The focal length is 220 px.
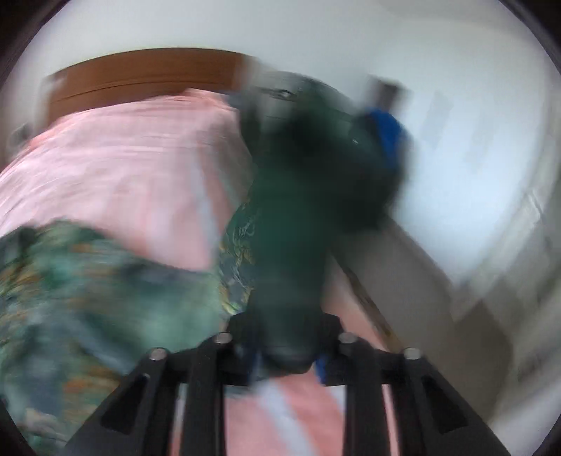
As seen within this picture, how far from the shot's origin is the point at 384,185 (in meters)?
1.55

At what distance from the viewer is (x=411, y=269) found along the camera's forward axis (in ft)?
4.73

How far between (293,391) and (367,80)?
2.67 metres

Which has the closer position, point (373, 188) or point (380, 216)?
point (373, 188)

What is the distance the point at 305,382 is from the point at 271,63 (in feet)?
6.85

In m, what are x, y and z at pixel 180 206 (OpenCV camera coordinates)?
(-0.233, -0.079, 0.456)

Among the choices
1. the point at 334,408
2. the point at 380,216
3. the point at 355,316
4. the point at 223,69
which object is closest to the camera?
the point at 334,408

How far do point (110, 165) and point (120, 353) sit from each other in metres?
0.73

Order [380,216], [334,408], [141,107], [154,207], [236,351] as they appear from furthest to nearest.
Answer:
[380,216] → [141,107] → [154,207] → [334,408] → [236,351]

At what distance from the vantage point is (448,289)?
1.35 m

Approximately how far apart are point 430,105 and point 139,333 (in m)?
2.19

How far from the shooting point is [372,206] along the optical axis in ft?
5.36

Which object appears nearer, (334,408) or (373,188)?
(334,408)

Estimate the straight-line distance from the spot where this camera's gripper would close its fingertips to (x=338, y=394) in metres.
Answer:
0.22

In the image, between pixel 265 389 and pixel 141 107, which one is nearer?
pixel 265 389

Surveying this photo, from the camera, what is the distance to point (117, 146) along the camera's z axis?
72.2 cm

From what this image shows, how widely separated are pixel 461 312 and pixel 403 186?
3.925 ft

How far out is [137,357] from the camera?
0.17m

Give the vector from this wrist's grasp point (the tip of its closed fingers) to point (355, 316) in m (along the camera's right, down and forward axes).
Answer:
(0.123, 0.091, 0.206)

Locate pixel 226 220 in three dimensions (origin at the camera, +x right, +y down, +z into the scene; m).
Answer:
(-0.116, -0.043, 0.443)

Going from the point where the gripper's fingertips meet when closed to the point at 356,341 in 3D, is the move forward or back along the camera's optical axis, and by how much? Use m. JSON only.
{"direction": "back", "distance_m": 0.051}

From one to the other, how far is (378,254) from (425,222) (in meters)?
0.56

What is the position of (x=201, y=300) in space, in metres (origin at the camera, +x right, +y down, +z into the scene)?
(-0.109, 0.081, 0.271)

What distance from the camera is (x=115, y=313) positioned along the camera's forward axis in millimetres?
196

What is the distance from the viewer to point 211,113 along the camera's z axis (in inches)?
49.11

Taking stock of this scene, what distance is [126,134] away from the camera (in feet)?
2.82

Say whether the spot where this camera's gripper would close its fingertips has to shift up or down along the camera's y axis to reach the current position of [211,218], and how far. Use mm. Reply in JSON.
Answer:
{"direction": "up", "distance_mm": 84}
